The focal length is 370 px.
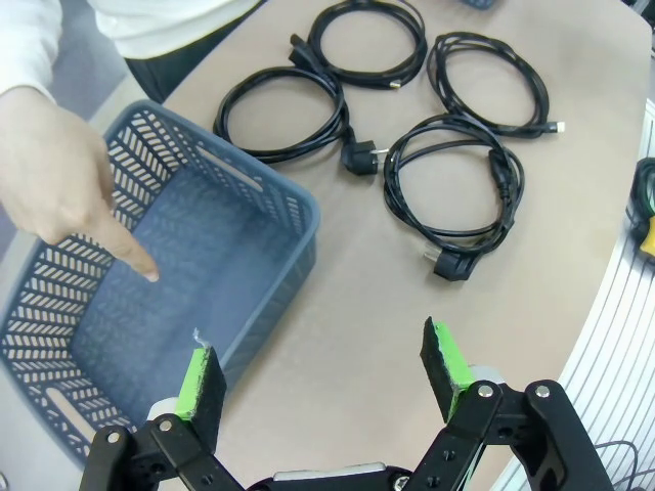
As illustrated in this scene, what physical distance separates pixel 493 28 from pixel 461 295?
1.347 ft

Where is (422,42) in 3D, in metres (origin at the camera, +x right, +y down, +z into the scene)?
(0.124, -0.277, 0.430)

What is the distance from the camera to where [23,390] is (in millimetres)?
246

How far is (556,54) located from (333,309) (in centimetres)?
50.7

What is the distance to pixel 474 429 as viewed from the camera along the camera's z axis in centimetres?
8.1

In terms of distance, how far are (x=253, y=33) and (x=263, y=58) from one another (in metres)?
0.060

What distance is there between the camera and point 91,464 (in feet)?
0.237

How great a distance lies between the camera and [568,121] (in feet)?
1.353

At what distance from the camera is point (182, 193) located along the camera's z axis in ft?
1.334

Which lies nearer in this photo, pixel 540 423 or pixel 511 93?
pixel 540 423

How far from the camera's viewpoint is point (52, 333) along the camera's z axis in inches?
13.21

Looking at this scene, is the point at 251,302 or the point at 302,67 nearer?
the point at 251,302

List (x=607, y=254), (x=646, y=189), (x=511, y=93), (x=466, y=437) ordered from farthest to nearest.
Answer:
(x=646, y=189) → (x=511, y=93) → (x=607, y=254) → (x=466, y=437)

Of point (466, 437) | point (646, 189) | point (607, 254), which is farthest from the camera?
point (646, 189)

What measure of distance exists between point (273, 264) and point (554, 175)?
1.157 ft

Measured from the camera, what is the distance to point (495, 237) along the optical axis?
358mm

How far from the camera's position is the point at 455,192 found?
15.53 inches

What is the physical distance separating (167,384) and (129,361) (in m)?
0.054

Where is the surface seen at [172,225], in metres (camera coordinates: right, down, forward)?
(-0.178, -0.029, 0.398)

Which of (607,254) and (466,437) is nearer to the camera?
(466,437)

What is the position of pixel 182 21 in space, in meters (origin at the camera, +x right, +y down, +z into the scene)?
(-0.203, -0.319, 0.420)

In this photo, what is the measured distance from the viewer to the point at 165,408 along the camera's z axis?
0.101 meters

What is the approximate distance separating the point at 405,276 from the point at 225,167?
8.24 inches
